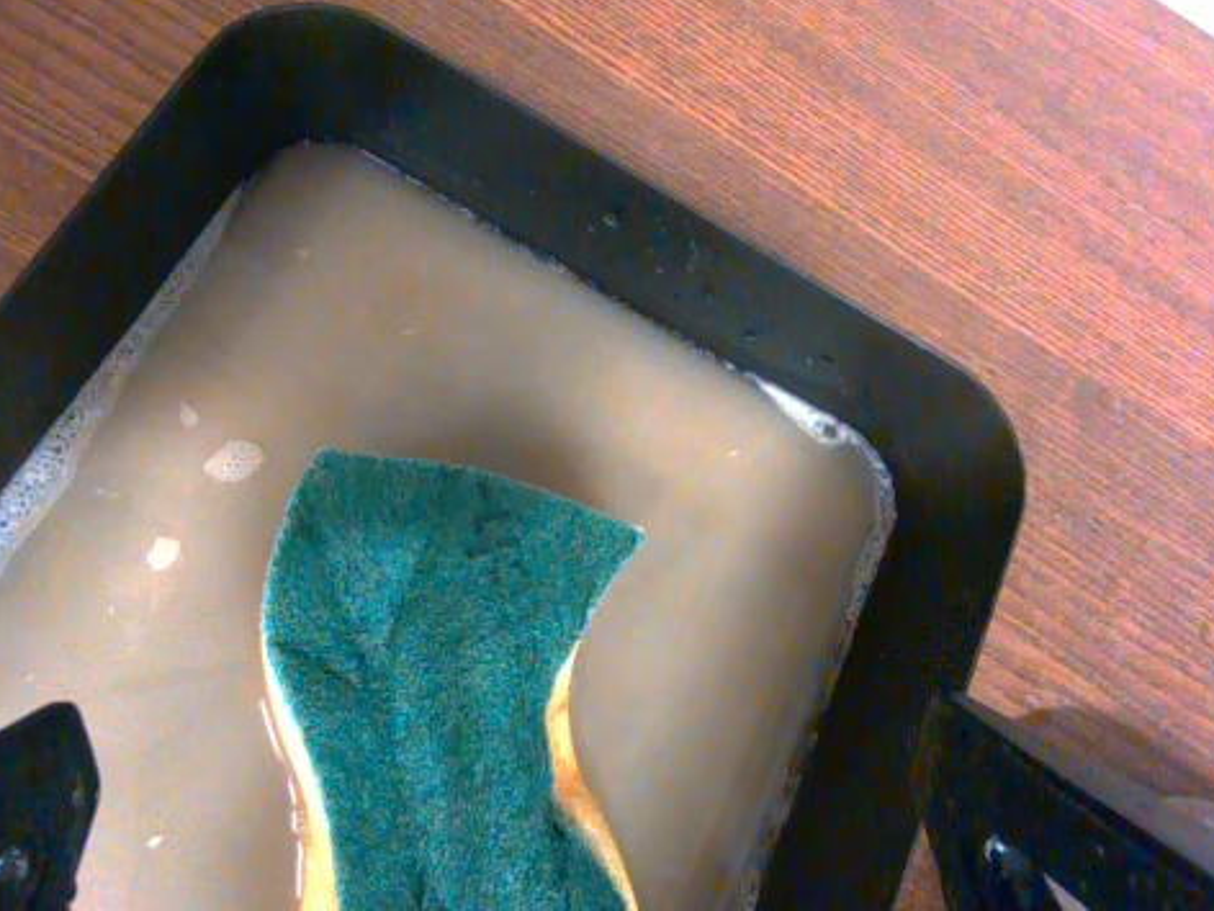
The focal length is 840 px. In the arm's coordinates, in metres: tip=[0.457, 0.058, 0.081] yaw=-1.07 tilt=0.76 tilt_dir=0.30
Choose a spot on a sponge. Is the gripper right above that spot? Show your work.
Sponge: at (443, 567)
Spot straight below the gripper: (445, 726)
Offset right in the image ≈ 0.000 m
Offset up in the image ≈ 0.029 m
Image right, in the arm's axes = (cos(yaw), sin(yaw)) = (cos(-1.07), sin(-1.07)) = (0.480, -0.877)
Image up, in the arm's axes = (-sin(yaw), cos(yaw)) = (0.877, 0.480)
Move = offset right * image right + offset up * image up = 0.000 * (0.480, -0.877) + 0.029 * (0.877, 0.480) = (0.025, 0.014) m
Target = tip + move = (0.457, 0.058) + (0.025, 0.014) = (0.482, 0.072) m
Distance to move = sqrt(0.025^2 + 0.014^2) = 0.029 m
Lined up (within 0.02 m)? 0.029 >= 0.02, so no
